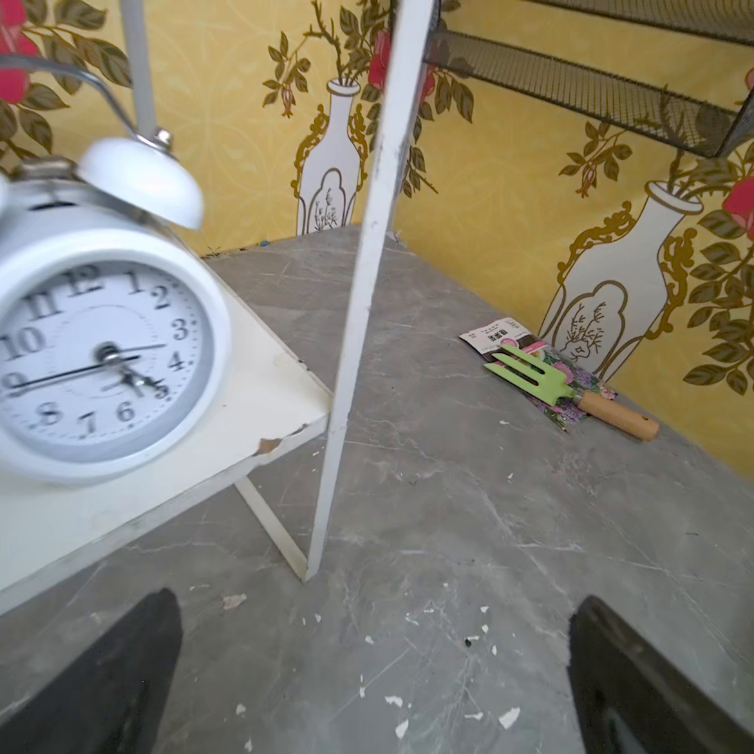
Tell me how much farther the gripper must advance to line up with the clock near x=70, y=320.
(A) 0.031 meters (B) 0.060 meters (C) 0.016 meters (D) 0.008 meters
B
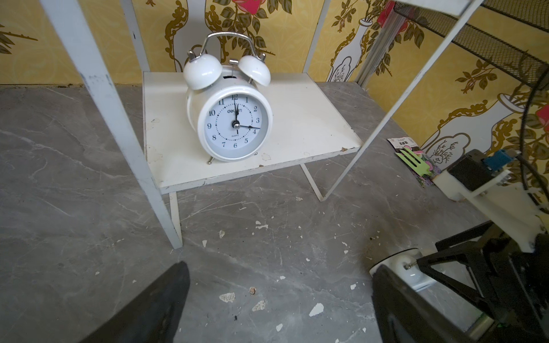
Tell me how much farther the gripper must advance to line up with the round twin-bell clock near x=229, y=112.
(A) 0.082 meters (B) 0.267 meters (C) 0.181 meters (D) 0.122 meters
D
